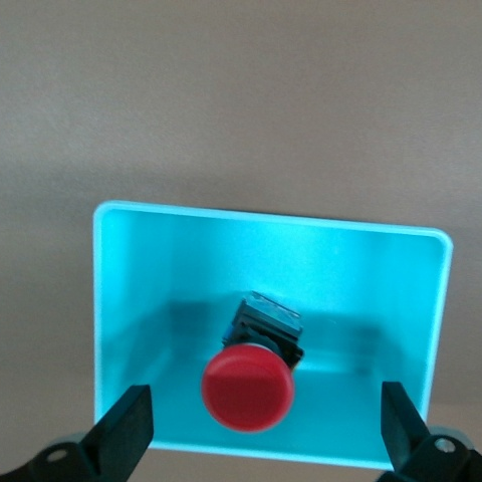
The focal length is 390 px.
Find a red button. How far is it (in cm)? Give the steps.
Location: (246, 384)
Opposite edges: (202, 387), (293, 387)
Size in the image = 293 - 202 = 91 px
Physical size ≈ 3.7 cm
Distance from the camera = focal length × physical size / size in the image = 390 × 3.7 / 91 = 15.9 cm
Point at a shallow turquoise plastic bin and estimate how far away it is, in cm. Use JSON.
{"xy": [175, 268], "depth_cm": 22.8}
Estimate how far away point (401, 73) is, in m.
0.208
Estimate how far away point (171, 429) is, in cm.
18.2
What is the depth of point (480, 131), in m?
0.213
